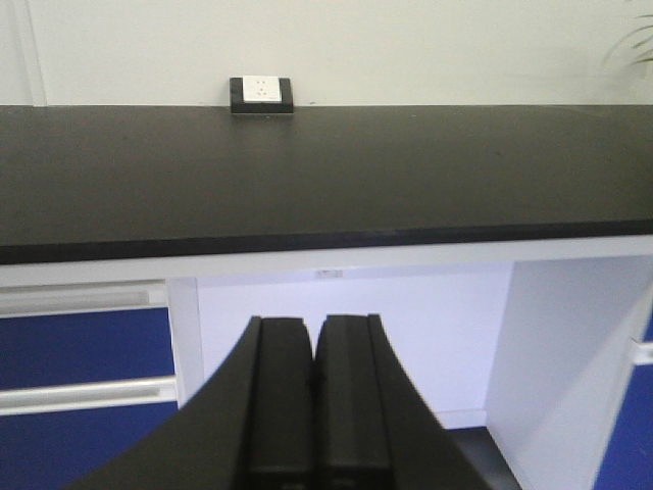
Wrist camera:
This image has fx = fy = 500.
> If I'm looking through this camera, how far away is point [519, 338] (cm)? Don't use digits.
one hundred ten centimetres
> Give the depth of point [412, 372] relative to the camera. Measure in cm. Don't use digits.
one hundred twenty centimetres
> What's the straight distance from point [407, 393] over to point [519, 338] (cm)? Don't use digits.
one hundred twelve centimetres
